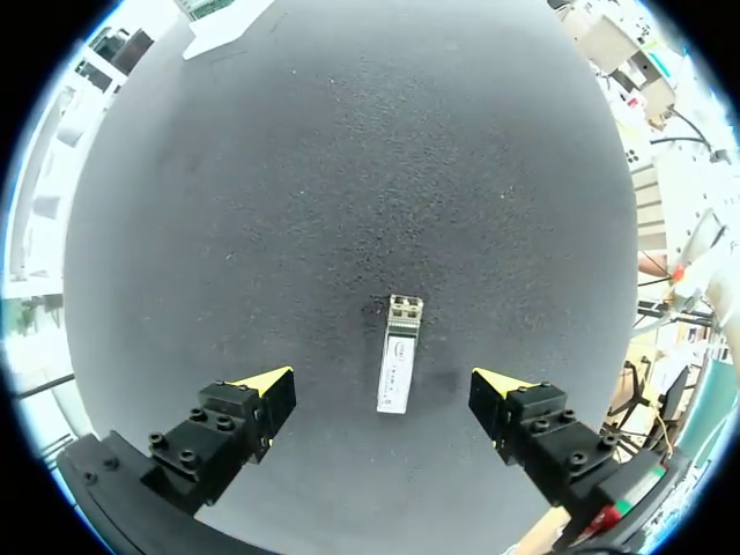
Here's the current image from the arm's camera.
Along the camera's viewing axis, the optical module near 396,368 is 4 inches out.
